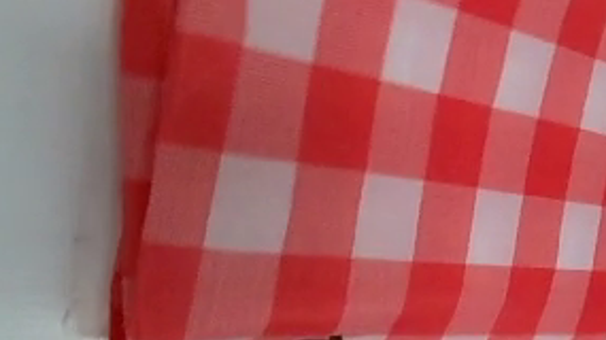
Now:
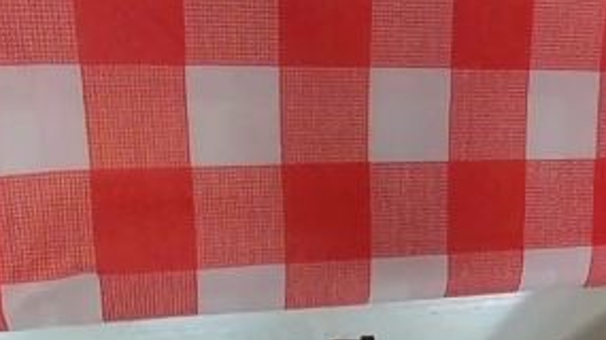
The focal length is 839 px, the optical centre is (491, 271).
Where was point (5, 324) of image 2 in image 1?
out of view
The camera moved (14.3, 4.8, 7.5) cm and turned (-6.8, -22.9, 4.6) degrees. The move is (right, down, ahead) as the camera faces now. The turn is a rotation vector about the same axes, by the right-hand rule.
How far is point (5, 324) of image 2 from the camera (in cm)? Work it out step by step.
In image 1: out of view, so can't triangulate
Depth by eye ~ 25.2 cm
